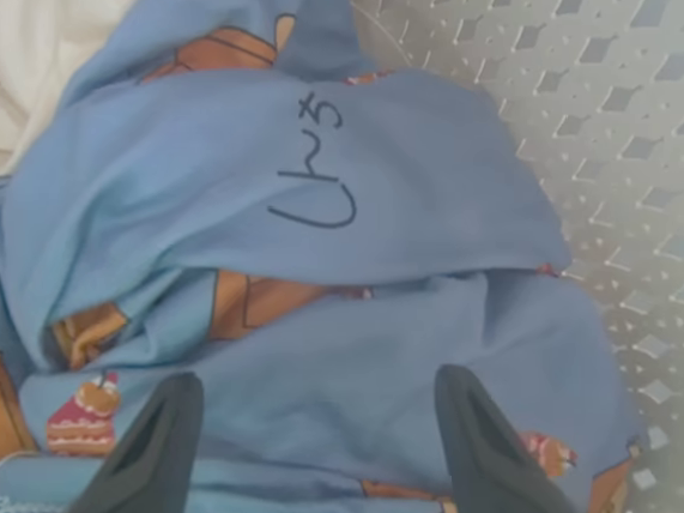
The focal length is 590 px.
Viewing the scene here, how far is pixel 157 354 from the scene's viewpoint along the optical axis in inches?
4.06

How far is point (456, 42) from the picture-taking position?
0.474ft

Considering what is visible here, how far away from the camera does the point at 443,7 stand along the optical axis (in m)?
0.141

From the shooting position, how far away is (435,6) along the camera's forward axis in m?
0.143

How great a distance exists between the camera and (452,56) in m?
0.149
